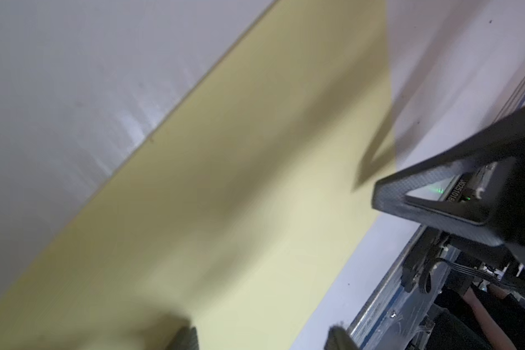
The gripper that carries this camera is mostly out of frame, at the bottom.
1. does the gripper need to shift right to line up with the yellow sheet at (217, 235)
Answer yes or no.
no
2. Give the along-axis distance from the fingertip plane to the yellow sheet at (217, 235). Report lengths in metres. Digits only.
0.009
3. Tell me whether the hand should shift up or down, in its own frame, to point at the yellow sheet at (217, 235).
up
